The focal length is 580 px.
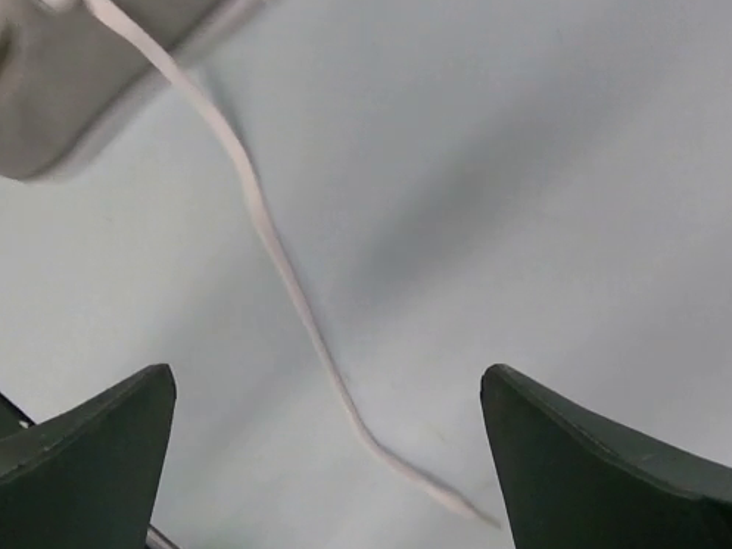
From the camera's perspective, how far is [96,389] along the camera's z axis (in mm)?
339

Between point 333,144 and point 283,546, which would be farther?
point 283,546

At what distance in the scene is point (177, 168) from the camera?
31.3 cm

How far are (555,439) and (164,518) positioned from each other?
0.32 metres

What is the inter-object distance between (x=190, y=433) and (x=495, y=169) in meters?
0.23

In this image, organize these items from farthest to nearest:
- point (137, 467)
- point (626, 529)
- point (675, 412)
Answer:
point (675, 412)
point (137, 467)
point (626, 529)

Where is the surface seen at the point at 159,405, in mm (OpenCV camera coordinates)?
(-49, 31, 132)

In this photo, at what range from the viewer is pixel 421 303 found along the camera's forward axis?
318mm

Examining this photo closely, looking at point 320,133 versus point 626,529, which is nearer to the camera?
point 626,529

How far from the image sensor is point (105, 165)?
315 mm

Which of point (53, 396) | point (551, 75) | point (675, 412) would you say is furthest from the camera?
point (53, 396)

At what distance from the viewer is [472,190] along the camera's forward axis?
30.6cm

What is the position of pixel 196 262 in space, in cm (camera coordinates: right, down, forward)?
(-9.6, -0.7, 32.1)

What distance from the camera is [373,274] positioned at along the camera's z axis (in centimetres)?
31.7

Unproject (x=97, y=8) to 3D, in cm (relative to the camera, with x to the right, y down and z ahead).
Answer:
(-12.1, -12.0, 25.7)

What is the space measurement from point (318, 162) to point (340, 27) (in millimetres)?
68

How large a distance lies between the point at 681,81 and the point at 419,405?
0.21m

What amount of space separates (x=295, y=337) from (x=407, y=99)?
0.14m

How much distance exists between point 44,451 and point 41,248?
0.924ft

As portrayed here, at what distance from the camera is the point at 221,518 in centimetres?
34.8

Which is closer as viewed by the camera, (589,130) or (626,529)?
(626,529)

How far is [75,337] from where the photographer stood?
1.095ft

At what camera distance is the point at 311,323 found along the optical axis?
32.2cm
